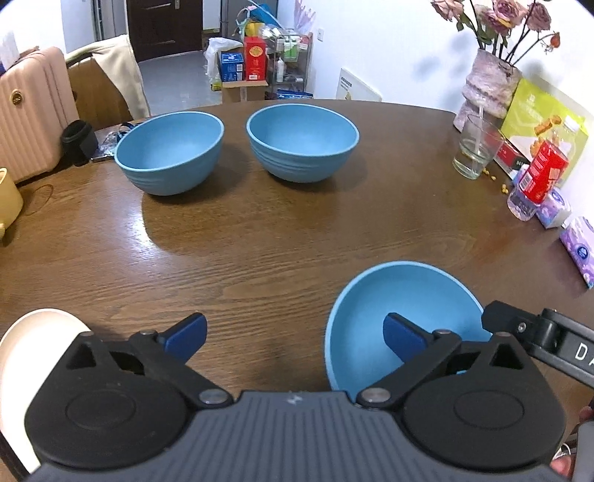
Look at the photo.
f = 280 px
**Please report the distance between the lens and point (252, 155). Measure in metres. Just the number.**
0.41

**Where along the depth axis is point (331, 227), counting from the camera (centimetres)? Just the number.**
33

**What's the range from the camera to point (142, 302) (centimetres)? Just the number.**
25

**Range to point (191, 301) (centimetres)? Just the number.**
26

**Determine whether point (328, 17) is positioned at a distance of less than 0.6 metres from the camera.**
nope

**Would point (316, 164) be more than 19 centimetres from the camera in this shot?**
yep

